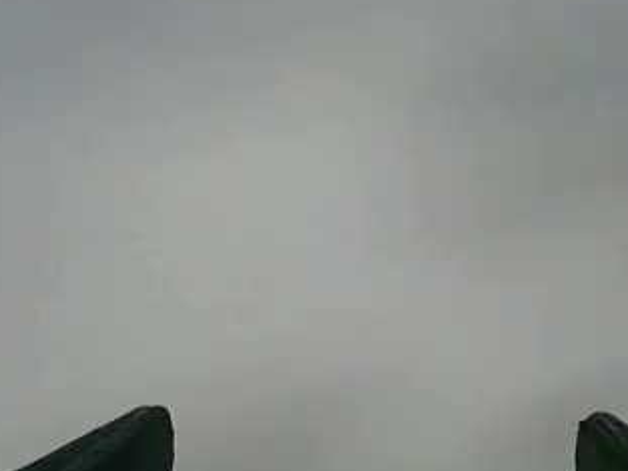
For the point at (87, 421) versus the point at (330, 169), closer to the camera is the point at (87, 421).
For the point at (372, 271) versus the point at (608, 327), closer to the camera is the point at (372, 271).
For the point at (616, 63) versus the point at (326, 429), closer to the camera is the point at (326, 429).
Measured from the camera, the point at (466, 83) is 48 centimeters away.
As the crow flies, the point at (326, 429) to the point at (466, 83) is 22 centimeters.
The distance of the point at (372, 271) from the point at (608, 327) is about 20 centimeters.
